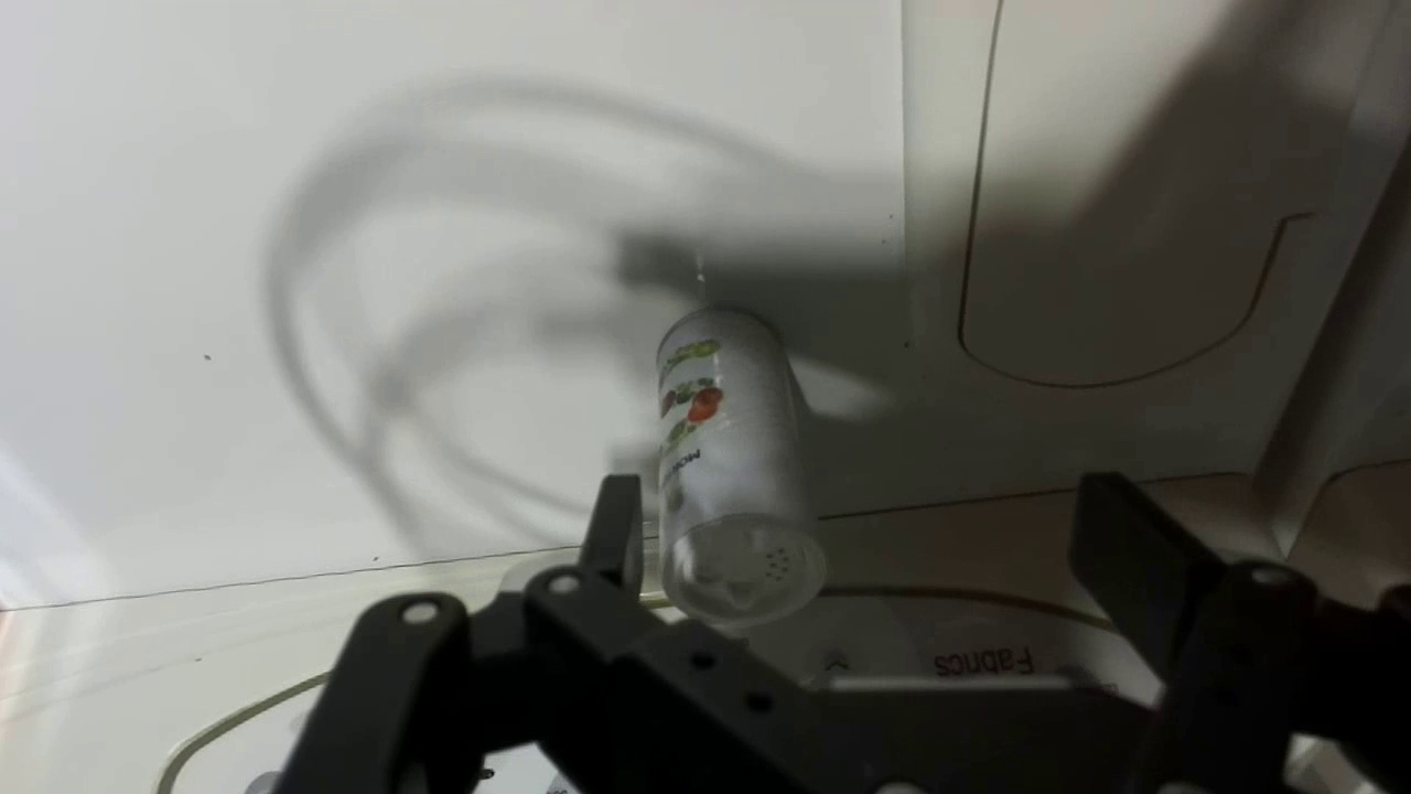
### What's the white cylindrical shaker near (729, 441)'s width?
3.8 cm

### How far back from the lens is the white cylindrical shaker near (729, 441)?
20.5 cm

